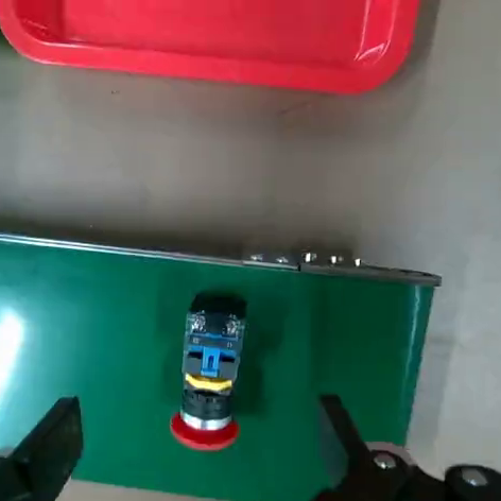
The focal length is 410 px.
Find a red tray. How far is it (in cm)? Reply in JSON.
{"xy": [314, 45], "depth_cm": 27.6}
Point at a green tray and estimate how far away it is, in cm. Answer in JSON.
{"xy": [3, 324], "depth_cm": 25.0}
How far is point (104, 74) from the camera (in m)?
0.29
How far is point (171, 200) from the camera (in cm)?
30.1
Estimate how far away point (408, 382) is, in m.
0.24
